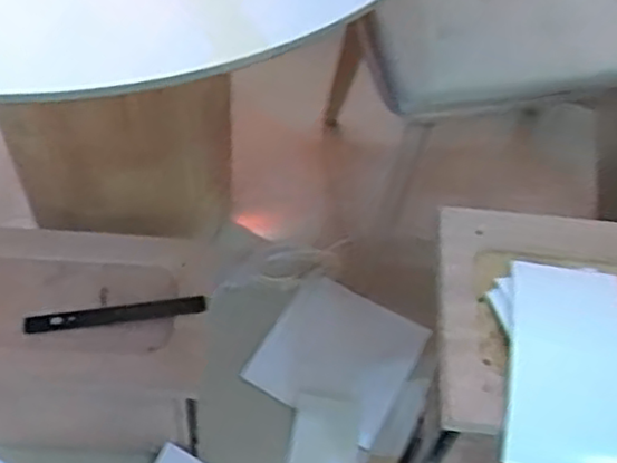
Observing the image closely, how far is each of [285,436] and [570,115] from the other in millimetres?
716

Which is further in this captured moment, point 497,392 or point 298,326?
point 298,326

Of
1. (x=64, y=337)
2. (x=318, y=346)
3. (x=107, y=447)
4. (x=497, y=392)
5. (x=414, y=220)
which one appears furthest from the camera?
(x=414, y=220)

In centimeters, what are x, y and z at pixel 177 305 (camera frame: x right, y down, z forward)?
(-18.0, 10.1, 107.2)

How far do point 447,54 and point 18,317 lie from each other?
0.694m

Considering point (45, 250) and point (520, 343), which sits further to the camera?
point (45, 250)

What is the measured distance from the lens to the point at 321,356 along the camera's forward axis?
1.313 metres

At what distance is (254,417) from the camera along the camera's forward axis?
1241mm

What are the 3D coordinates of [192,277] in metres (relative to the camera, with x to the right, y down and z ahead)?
(-0.161, 0.064, 1.083)

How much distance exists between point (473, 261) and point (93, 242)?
0.573m

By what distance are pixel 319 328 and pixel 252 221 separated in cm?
65.9

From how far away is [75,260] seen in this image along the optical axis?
109.7cm

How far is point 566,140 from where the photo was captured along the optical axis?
55.93 inches

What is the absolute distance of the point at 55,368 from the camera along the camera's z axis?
102.2cm

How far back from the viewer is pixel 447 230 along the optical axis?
0.801m

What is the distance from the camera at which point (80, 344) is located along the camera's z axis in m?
1.035

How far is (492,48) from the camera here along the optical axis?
1102 mm

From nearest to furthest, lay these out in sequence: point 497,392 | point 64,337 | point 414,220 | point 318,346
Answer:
point 497,392 → point 64,337 → point 318,346 → point 414,220

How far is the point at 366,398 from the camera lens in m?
1.271

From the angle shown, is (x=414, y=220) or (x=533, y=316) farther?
(x=414, y=220)

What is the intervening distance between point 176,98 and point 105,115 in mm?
101

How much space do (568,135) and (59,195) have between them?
2.884 feet

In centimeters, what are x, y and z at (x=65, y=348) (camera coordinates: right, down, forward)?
(-32.3, 15.6, 103.0)
